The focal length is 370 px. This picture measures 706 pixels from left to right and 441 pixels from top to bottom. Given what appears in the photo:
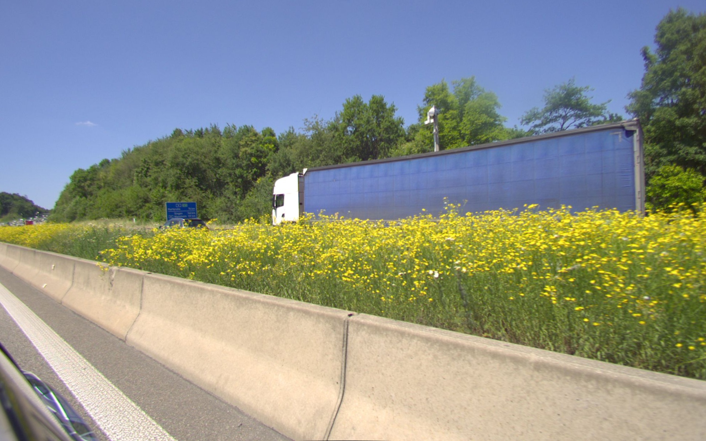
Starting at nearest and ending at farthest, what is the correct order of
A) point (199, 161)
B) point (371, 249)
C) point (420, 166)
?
point (371, 249)
point (420, 166)
point (199, 161)

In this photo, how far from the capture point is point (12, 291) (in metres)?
8.60

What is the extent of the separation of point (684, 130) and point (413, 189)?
7997 mm

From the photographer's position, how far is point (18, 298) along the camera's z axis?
766 centimetres

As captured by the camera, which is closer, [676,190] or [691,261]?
[691,261]

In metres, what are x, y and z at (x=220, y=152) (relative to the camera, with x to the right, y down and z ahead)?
(-25.09, -12.81, 72.31)

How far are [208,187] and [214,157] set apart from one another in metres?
8.74

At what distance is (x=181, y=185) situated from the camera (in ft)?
220

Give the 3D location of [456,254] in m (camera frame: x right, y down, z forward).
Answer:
(0.84, 0.26, 2.82)

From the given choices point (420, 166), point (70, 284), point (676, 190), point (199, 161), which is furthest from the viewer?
point (199, 161)

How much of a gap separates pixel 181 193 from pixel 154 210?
7.90 metres

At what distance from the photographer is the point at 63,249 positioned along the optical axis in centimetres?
912

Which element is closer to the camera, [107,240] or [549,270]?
[549,270]

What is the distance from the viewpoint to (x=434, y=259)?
9.80ft

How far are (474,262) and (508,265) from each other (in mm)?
219

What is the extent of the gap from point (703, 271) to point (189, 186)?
7091 cm

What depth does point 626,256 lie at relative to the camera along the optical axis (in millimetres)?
1891

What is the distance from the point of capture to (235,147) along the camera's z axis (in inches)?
2488

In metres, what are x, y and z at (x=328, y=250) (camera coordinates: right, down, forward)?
(-0.18, 0.29, 3.47)

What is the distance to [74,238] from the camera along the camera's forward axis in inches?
352

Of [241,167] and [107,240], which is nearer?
[107,240]

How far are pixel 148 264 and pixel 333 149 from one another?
147 ft

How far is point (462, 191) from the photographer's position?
43.6ft
